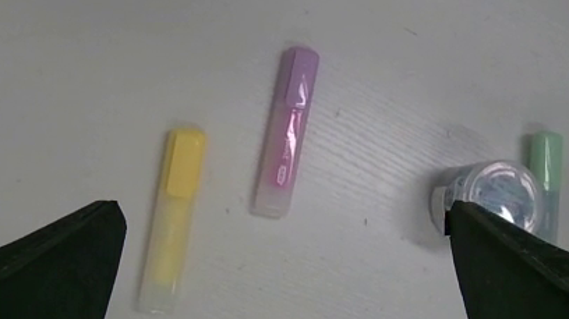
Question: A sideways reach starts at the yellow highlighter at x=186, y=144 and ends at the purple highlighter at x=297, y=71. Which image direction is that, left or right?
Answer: right

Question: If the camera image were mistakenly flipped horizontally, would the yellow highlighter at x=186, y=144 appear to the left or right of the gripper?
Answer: right

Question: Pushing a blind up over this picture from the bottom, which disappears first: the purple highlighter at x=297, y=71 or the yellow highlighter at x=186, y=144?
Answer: the yellow highlighter

